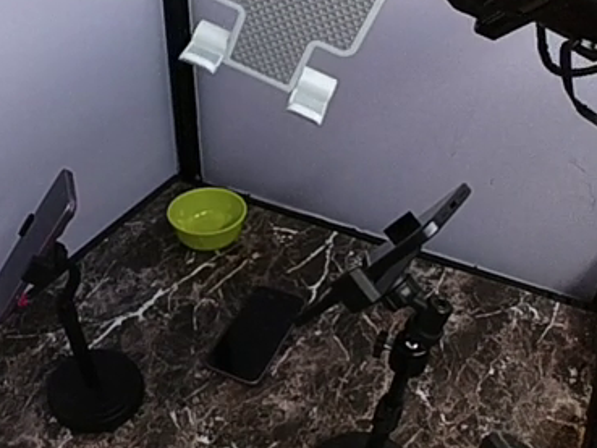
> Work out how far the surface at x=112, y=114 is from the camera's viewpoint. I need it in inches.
~31.0 inches
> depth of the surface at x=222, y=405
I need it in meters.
~0.585 meters
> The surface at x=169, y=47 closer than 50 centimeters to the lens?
No
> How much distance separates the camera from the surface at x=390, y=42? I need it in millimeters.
~716 millimeters
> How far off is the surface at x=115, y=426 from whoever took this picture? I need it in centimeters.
~54.6 centimeters
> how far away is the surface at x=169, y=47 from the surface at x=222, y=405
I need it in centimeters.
~57.6 centimeters
